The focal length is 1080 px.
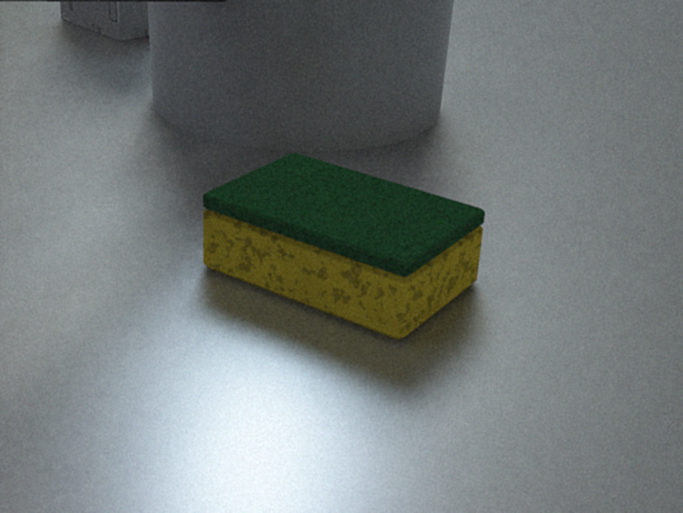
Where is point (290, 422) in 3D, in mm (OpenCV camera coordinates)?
(-16, 52, 338)

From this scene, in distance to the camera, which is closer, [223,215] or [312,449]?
[312,449]

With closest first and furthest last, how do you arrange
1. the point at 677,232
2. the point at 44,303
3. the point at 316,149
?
the point at 44,303, the point at 677,232, the point at 316,149

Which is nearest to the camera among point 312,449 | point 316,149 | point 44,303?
point 312,449

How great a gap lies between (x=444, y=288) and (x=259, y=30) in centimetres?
18.7

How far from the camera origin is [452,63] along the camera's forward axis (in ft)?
2.312

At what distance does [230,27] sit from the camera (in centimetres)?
52.5

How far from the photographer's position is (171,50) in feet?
1.822

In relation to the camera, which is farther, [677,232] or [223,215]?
[677,232]

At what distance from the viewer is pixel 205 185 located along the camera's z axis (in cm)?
50.2

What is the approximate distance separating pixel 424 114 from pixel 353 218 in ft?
0.635

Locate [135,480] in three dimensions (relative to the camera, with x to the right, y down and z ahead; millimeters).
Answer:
(-59, 64, 309)

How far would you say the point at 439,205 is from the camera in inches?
16.37

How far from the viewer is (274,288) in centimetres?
40.9

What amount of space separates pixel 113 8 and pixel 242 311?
1.223ft

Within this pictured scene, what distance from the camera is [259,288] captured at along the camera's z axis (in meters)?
0.415

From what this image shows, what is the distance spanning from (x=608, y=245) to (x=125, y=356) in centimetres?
21.7

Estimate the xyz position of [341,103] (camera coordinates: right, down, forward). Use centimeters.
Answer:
(0.0, -7.6, 54.0)

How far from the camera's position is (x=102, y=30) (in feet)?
2.362

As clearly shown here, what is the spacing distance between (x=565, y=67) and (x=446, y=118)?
14.5 centimetres

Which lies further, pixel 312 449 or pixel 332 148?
pixel 332 148

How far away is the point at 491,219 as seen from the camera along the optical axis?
0.485m
